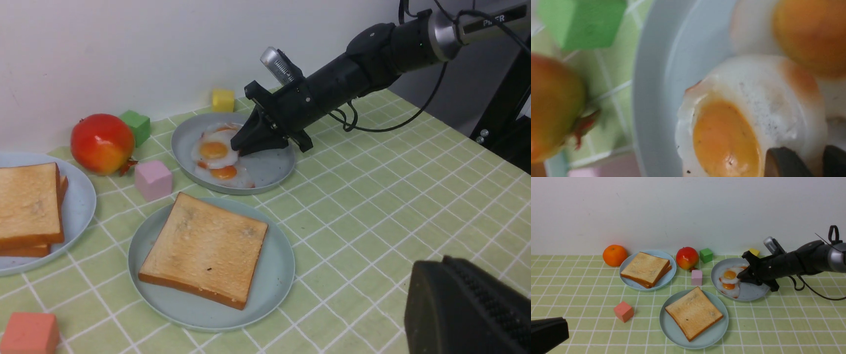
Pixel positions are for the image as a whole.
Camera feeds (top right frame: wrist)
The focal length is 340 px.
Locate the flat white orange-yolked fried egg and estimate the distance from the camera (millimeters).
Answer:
[750,108], 119 millimeters

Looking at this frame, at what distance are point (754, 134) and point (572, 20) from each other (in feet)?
0.42

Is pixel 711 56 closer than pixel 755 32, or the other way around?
pixel 755 32

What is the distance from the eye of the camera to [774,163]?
0.331 feet

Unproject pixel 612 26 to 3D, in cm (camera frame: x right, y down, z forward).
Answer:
(-4.9, -4.0, 21.5)

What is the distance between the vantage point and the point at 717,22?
165mm

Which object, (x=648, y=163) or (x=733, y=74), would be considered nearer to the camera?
(x=733, y=74)

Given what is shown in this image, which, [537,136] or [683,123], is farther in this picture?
[537,136]

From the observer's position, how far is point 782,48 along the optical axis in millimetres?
141

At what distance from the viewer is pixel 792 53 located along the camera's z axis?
0.14 meters

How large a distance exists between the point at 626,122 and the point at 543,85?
6.0cm

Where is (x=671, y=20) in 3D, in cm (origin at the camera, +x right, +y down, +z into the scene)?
(-0.9, -3.5, 17.7)

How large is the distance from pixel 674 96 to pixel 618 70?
0.06 m

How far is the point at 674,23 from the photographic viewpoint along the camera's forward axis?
17.8 centimetres

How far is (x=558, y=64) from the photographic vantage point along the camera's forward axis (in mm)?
227

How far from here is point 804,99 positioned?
4.20 inches

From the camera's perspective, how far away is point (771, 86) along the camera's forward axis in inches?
4.43
